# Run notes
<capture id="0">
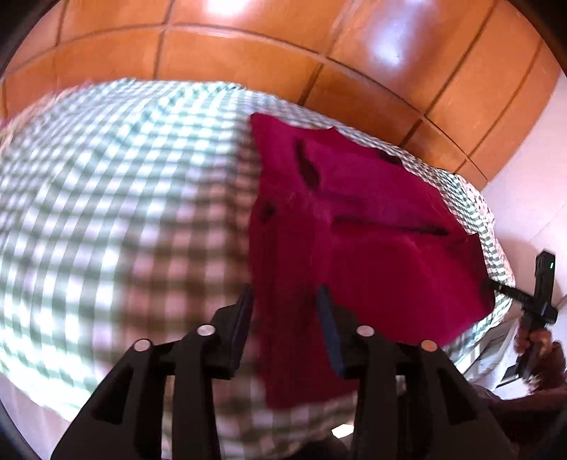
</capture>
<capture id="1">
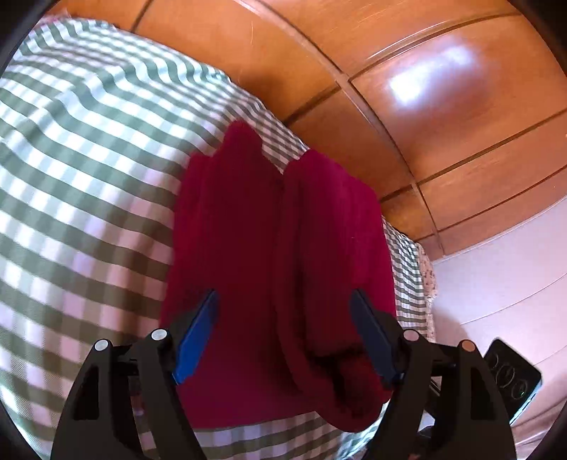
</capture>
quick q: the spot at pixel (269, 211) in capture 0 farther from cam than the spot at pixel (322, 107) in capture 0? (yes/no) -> No.
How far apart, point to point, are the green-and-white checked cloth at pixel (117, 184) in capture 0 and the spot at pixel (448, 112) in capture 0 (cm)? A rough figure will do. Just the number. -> 90
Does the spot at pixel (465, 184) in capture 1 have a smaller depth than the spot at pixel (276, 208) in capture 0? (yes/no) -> No.
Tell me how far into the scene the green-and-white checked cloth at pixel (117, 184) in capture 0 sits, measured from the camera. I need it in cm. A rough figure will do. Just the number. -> 17
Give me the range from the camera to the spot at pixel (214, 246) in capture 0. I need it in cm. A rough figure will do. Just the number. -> 17
